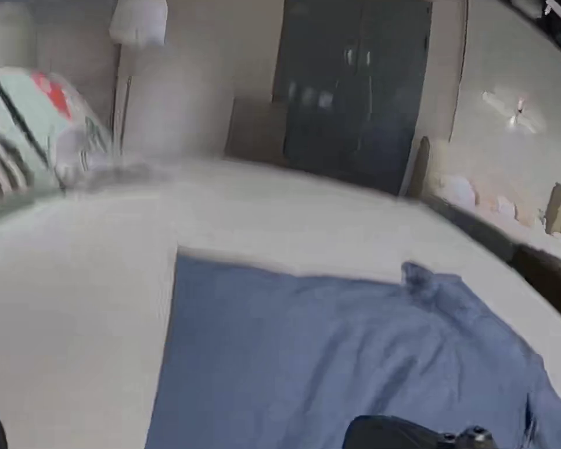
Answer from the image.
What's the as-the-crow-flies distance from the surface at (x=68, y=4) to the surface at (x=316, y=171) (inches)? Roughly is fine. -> About 96 in.
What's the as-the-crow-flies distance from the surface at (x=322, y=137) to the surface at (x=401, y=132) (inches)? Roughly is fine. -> About 32 in.
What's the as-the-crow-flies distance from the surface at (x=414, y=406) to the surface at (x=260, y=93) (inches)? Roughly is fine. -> About 111 in.
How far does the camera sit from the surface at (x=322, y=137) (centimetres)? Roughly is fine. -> About 304 cm.
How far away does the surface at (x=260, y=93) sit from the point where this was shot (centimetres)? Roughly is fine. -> About 280 cm.
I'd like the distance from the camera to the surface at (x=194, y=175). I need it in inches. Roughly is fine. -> About 42 in.
